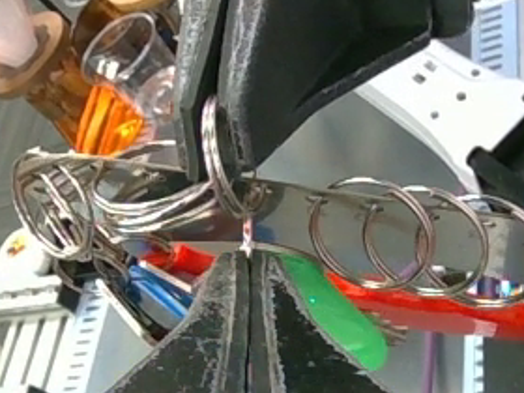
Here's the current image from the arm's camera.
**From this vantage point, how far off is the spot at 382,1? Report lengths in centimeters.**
18.6 cm.

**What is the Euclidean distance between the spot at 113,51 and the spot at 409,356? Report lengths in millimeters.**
446 mm.

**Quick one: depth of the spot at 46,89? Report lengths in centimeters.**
78.9 cm.

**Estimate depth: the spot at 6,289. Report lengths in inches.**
31.1 in.

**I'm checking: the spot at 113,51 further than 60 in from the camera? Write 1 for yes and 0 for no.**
0

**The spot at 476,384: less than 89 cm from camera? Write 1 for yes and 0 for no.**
1

